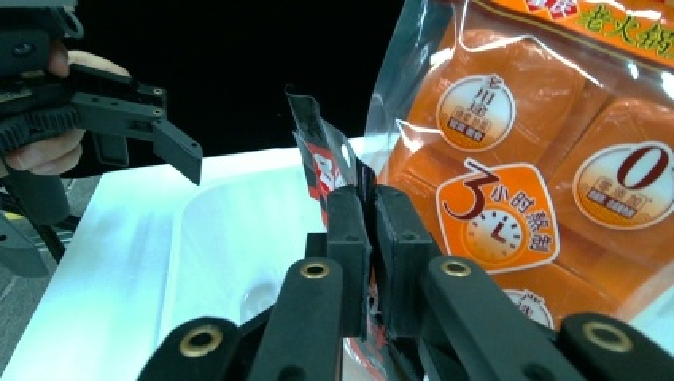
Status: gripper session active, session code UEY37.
<question>Estimate depth: point <590, 64>. Measure in millimeters. Leave out the unit.</question>
<answer>141</answer>
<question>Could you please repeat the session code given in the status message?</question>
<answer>UEY37</answer>
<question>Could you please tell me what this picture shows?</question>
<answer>A black gripper is holding the edge of a thin, shiny packet beside a large orange package with Chinese writing, above a white surface.</answer>
<question>What distance separates the orange pouch located at <509, 183> from the camera? Measure in millimeters. Leave out the unit.</question>
<answer>160</answer>
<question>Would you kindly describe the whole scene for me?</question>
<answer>Two black gripper jaws in the foreground are closed on a thin, dark packet with red and white markings. To the right is a clear plastic package with orange contents and Chinese labels, and a white surface lies below. At the upper left, a hand is holding another black gripper device against a dark background.</answer>
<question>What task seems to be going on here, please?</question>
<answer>Picking up or handling a packet</answer>
